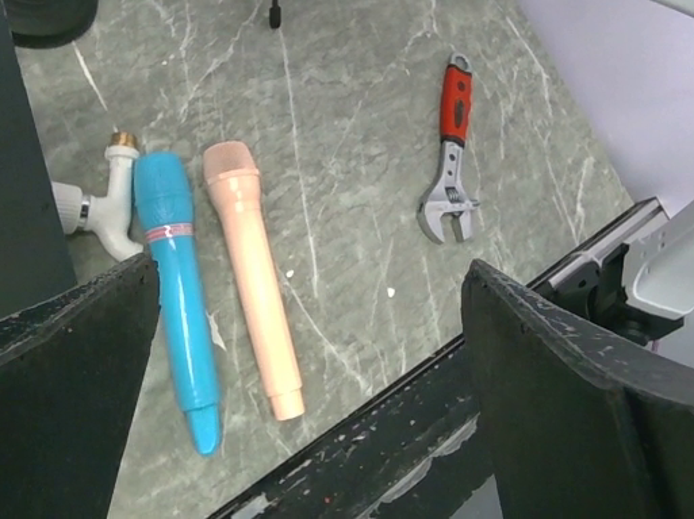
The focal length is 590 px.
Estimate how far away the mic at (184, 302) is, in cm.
45.5
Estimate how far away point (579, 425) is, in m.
0.080
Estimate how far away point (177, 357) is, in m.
0.437
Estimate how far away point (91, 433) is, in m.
0.106
